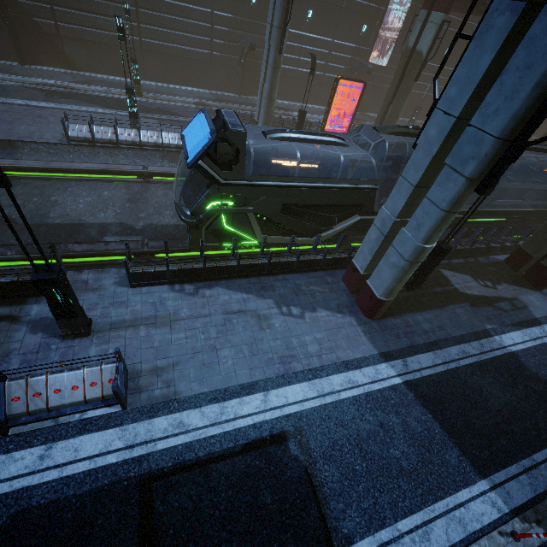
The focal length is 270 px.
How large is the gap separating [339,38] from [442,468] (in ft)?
117

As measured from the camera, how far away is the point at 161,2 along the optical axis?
22.2 m

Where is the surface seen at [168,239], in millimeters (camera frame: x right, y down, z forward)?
(-4519, -1457, 11805)

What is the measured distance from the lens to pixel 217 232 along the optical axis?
10.9 m

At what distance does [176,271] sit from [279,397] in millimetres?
5259

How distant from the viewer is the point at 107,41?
902 inches

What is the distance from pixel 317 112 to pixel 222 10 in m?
12.2

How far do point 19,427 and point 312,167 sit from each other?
424 inches

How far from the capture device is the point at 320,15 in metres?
26.0

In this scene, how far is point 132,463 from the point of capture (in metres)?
6.06

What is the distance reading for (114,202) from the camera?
45.8 feet

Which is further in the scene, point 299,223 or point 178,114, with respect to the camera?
point 178,114

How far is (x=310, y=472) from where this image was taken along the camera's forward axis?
21.6ft

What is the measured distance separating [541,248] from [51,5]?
36.6m

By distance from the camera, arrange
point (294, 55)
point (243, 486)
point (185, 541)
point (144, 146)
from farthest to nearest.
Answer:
point (294, 55), point (144, 146), point (243, 486), point (185, 541)

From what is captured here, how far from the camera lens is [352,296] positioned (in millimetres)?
11070

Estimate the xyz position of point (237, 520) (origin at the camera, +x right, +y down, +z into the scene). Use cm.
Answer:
(-76, 519, 574)

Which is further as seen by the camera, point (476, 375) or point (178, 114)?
point (178, 114)

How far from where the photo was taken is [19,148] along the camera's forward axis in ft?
47.3

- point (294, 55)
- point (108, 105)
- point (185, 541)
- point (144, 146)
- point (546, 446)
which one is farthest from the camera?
point (294, 55)

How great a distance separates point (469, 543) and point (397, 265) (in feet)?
22.6

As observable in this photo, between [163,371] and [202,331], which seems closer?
[163,371]

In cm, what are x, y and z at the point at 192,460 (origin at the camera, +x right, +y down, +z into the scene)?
(-186, 431, 631)
